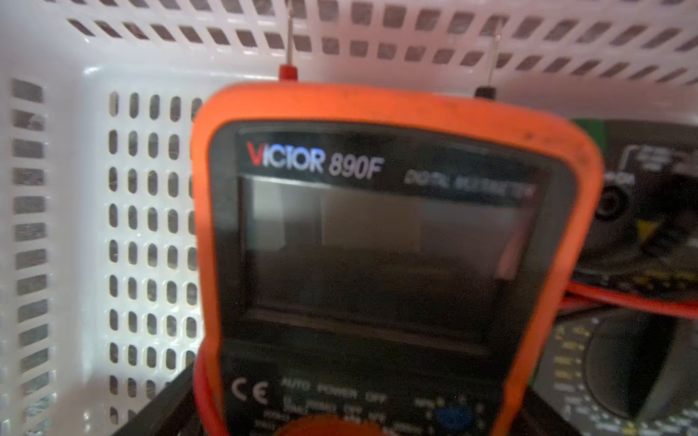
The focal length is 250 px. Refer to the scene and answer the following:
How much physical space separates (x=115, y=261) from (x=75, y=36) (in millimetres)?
90

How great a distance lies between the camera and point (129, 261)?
120mm

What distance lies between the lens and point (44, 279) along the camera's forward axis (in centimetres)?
10.9

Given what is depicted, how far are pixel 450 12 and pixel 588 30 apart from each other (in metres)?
0.043

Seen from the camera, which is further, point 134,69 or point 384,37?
point 134,69

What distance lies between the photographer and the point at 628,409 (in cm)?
9.0

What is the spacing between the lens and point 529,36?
0.076 meters

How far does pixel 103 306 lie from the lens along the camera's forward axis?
12.3cm

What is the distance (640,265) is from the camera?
80 millimetres

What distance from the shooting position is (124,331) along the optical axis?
125 mm

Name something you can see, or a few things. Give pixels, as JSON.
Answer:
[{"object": "orange multimeter", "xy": [376, 225]}]

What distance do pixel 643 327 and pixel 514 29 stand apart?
0.319 feet

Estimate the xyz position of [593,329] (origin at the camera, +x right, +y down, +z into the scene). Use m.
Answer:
(0.080, 0.034, 0.086)

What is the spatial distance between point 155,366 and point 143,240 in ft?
0.199

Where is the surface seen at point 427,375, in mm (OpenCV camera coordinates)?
(17, 33, 58)

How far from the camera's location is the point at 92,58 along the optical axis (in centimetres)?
10.3

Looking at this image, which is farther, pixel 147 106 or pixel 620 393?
pixel 147 106
